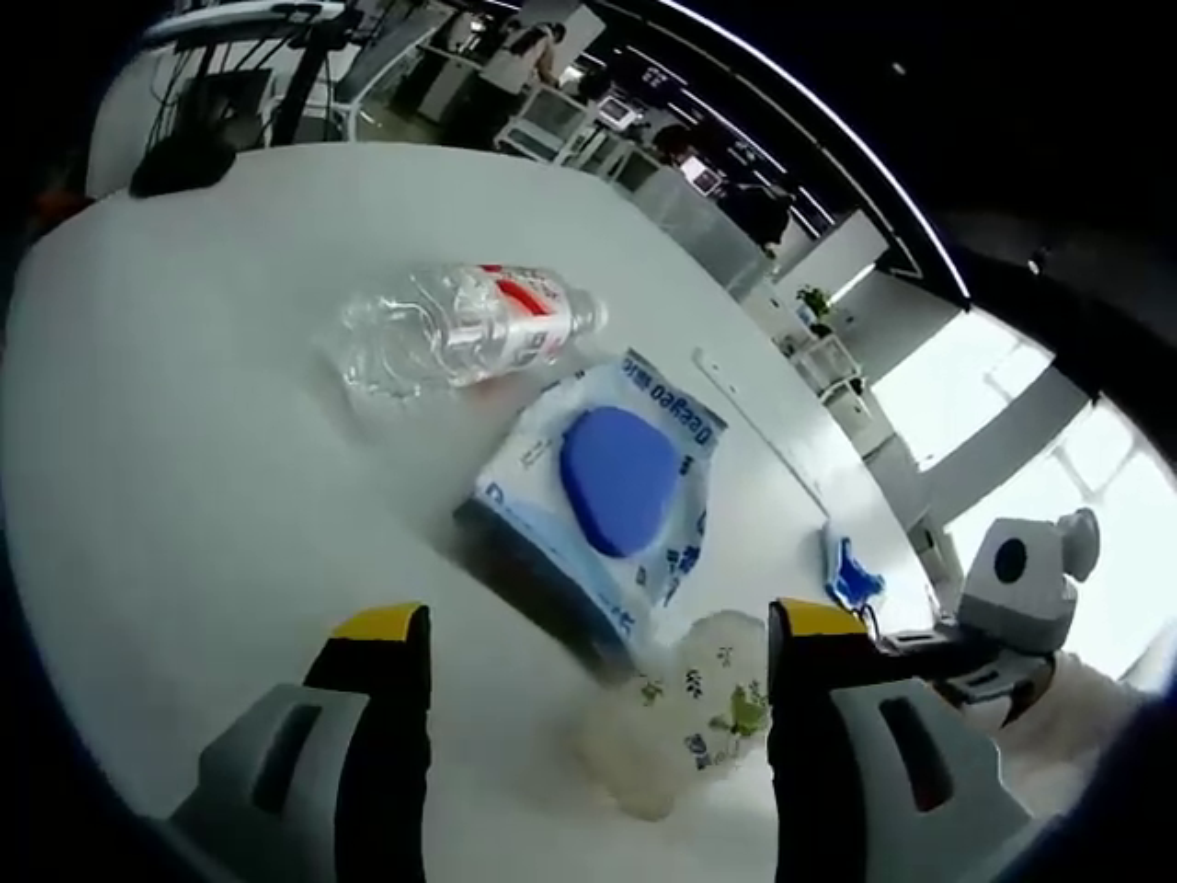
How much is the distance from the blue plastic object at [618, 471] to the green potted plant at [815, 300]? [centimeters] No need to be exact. 372
